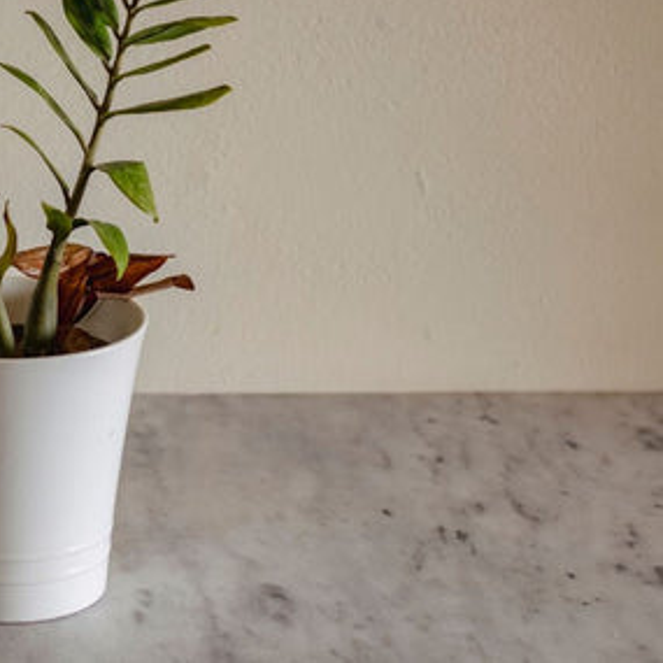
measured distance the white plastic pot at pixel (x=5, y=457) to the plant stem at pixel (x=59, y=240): 103 mm
